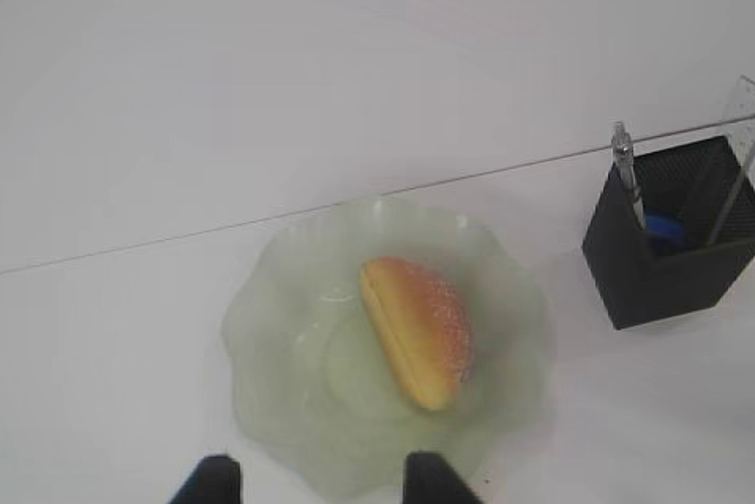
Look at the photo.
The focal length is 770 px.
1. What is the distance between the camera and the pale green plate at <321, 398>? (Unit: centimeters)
approximately 56.0 cm
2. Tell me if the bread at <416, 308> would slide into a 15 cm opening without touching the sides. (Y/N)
Y
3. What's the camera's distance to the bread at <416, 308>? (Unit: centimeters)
approximately 52.0 cm
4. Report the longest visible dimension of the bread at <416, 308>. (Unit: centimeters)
approximately 10.6 cm
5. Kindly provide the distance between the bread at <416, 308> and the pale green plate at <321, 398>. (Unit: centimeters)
approximately 9.9 cm
